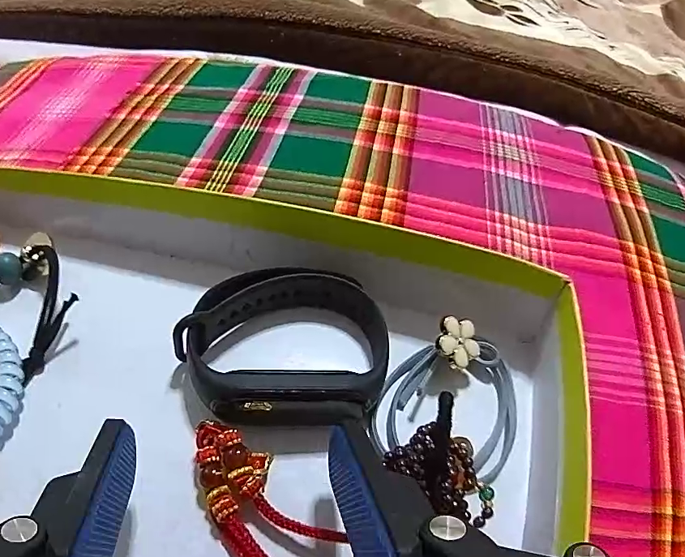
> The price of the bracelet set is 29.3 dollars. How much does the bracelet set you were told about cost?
29.3 dollars
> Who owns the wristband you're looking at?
I can't tell from the photo.
> Say the depth of point (x=528, y=72). Answer in meters.
Roughly 0.39 meters.
> I'd like the distance from the camera to point (x=600, y=332). Answer in meters.
I'd say 0.19 meters.
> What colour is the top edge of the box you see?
It is yellow-green.
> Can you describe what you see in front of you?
I see a shallow white box on a plaid cloth, holding a black wristband, a red braided cord with beads, a string of dark beads and other small accessories, with my gripper's jaws at the bottom.
